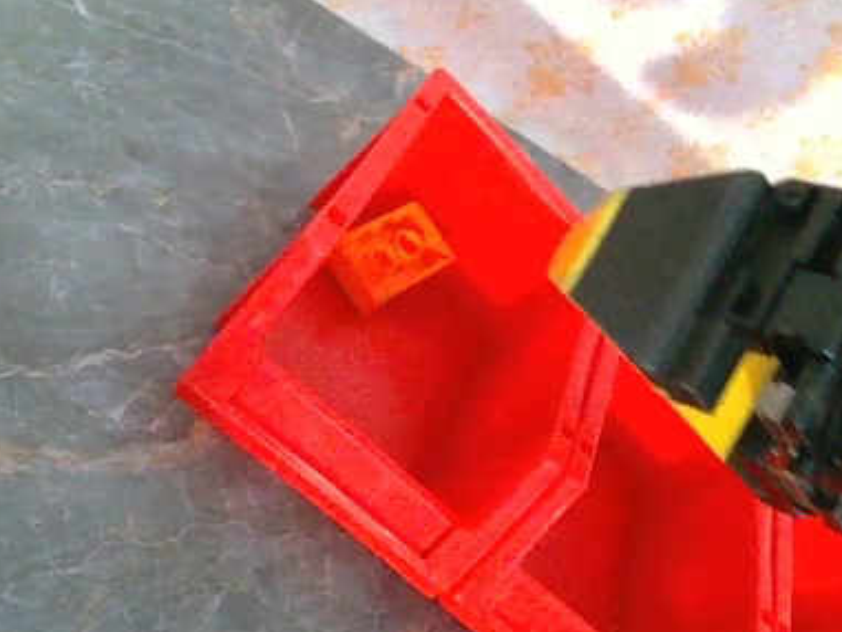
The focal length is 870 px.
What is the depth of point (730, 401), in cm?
23.1
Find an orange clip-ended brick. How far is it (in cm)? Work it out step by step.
Position in the image: (387, 255)
Endpoints: (367, 222), (408, 288)
Span in the image = √((408 − 367)² + (288 − 222)²) = 78 px
Actual span ≈ 3.4 cm
Distance from the camera = focal length × actual span ÷ span in the image = 870 × 3.4 ÷ 78 = 37.9 cm
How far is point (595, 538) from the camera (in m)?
0.427
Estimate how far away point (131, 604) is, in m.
0.269
